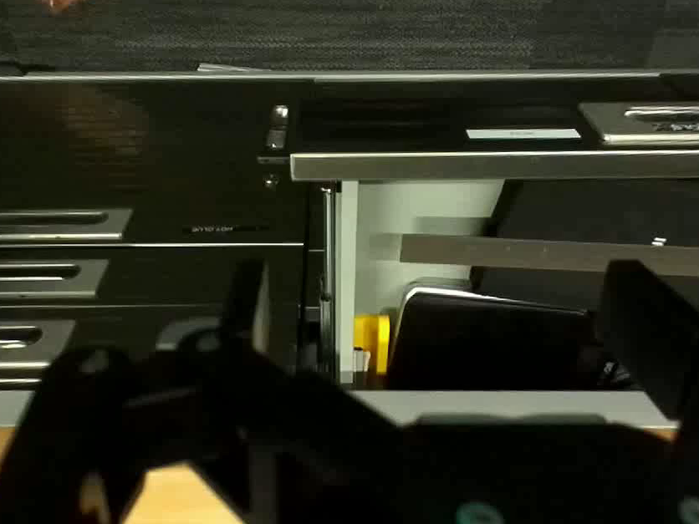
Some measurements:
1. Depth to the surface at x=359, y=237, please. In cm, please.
47.5 centimeters.
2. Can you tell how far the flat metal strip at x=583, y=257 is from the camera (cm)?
46.7 centimeters.
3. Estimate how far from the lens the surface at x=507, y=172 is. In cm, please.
40.0 centimeters.
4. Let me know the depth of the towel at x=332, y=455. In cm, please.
No towel visible.
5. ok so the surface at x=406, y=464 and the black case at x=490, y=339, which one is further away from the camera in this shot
The black case at x=490, y=339.
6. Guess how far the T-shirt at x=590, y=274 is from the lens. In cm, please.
No T-shirt in view.
